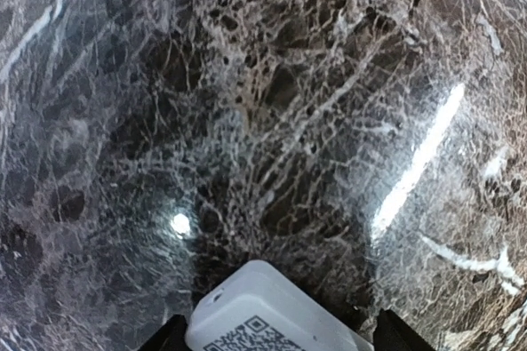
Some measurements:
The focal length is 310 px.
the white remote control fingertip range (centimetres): 1.7
